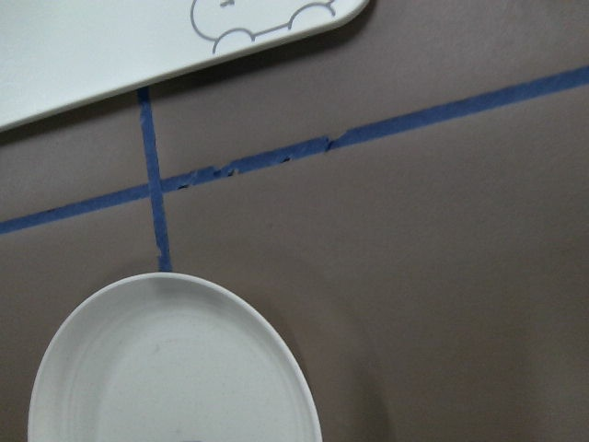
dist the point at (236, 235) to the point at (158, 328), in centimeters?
8.0
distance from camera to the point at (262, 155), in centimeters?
27.3
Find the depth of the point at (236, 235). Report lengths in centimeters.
27.4
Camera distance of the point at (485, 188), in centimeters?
23.2
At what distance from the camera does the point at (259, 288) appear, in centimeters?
26.6
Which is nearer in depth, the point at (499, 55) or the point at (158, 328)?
point at (499, 55)
